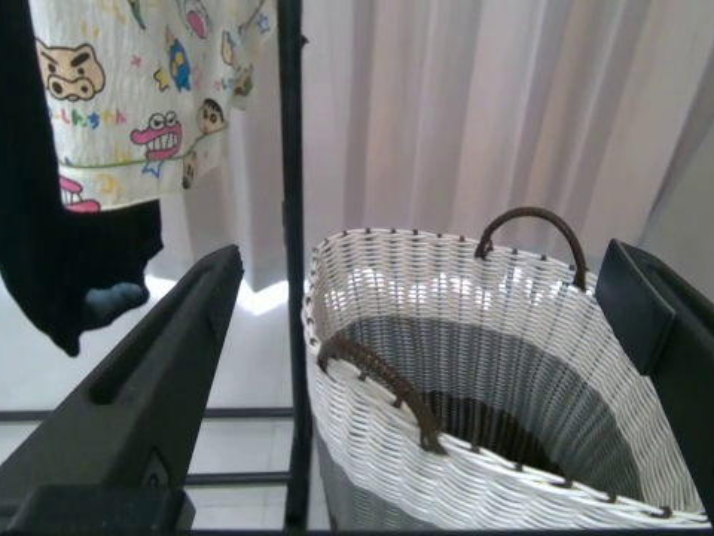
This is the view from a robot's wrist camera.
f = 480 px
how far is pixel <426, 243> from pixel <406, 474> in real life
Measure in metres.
roughly 0.347 metres
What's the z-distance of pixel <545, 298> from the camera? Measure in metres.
roughly 0.661 metres
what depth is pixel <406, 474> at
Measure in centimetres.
roughly 45.1 centimetres
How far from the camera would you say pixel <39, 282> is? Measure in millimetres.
roughly 609 millimetres
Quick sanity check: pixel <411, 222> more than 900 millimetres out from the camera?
yep
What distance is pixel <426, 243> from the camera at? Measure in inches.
roughly 27.7 inches
